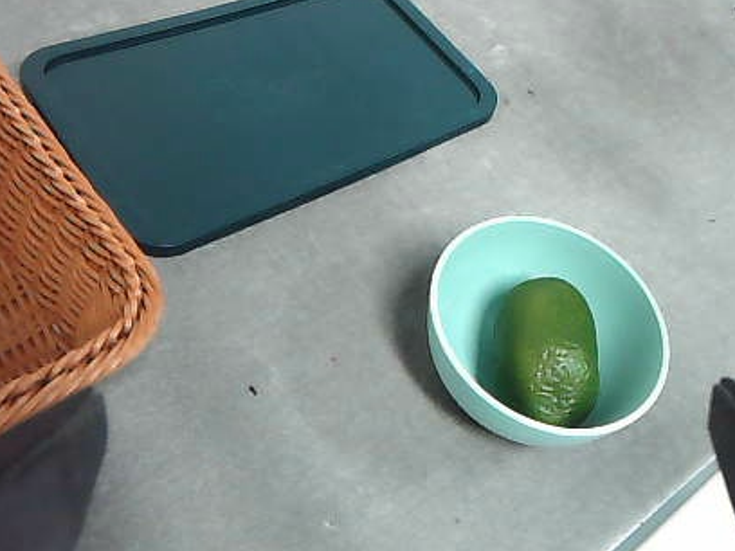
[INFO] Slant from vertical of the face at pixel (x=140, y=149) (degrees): 89
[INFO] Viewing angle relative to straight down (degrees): 35
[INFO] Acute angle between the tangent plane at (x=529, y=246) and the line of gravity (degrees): 23
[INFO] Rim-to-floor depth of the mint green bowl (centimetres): 4
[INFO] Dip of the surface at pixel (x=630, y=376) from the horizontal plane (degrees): 58
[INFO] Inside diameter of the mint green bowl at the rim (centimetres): 11
